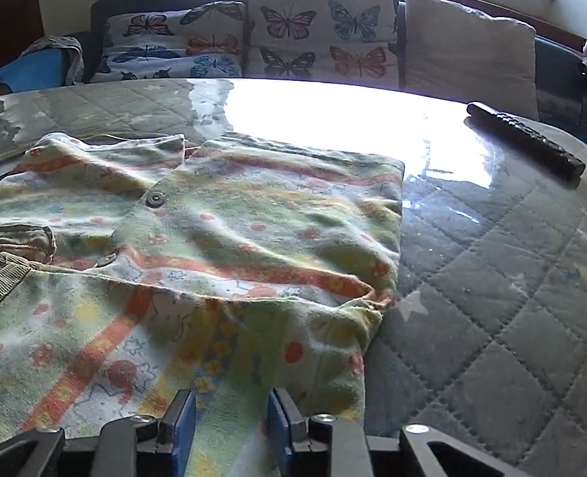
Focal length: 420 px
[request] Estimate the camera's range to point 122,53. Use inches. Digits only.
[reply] 60.8
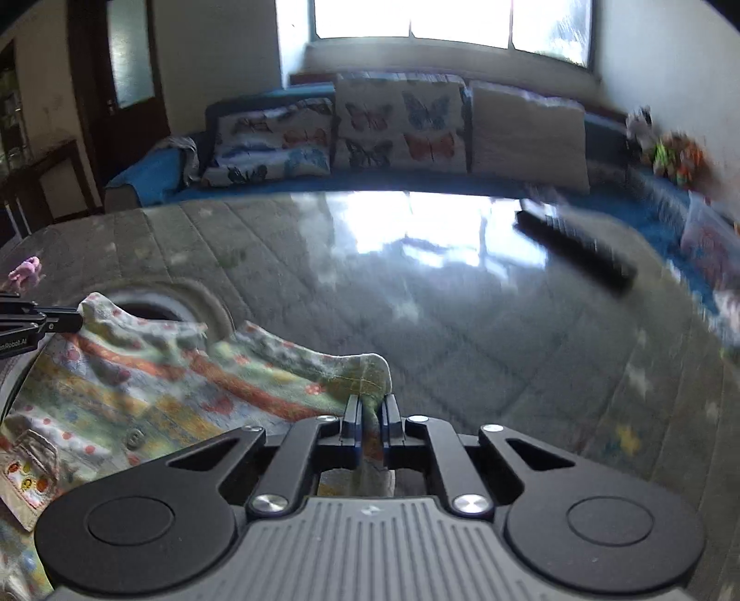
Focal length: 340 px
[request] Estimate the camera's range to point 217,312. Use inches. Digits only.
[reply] 10.5
